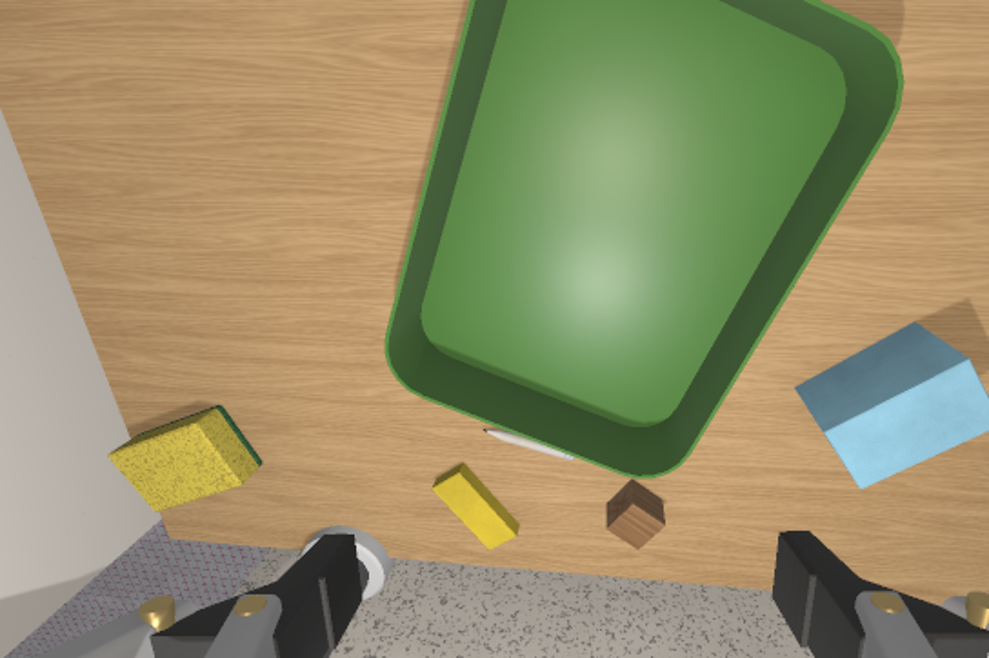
Prompt: how to center the jaws on the bin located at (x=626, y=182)? left or right, up or down, how much
[centimeters] A rough figure will do. Spell it out.
Response: four centimetres right; ten centimetres up

Prompt: How far left/right must the TCP travel to sit in line with the block located at (x=899, y=404)? [centimeters] A rough figure will do. Spell it out.
Response: twenty-three centimetres right

Prompt: How far is the fingertip position from the pen? [centimeters] A rough figure will do. Spell it out.
Response: thirty-eight centimetres

Prompt: Please report the left/right offset of the block located at (x=635, y=515) from the gripper. [centimeters] A rough figure will do. Spell it out.
Response: six centimetres right

Prompt: With depth held fixed, what translation aligns the gripper with the point at (x=766, y=300)? [centimeters] A rough figure will do. Spell it out.
Response: fourteen centimetres right; two centimetres up

Prompt: Tell me which way, left or right, the TCP should go for the block located at (x=475, y=506).
Response: left

Prompt: If the jaws kept going straight ahead, would they pass within 4.6 centimetres of the point at (x=639, y=426)? Yes or no?
Response: no

